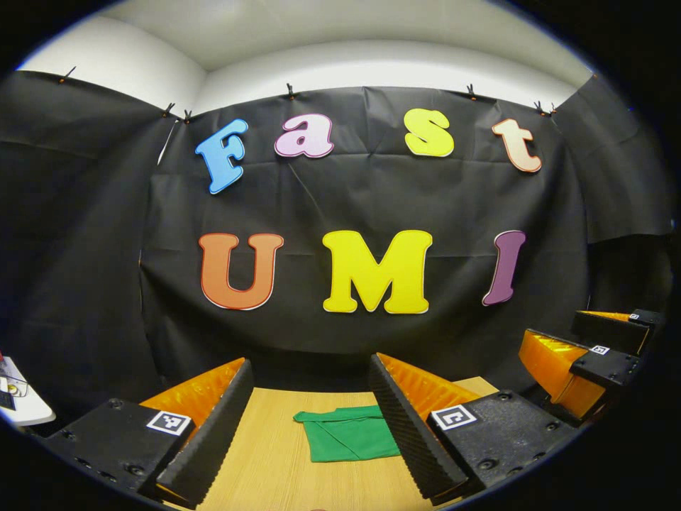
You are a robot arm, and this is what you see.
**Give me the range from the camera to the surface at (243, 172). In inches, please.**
26.2 inches

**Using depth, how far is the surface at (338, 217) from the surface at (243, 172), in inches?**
14.4 inches

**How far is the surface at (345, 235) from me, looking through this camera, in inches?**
26.2 inches

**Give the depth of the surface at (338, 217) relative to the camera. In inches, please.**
26.4 inches

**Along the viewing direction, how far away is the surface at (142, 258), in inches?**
23.1 inches

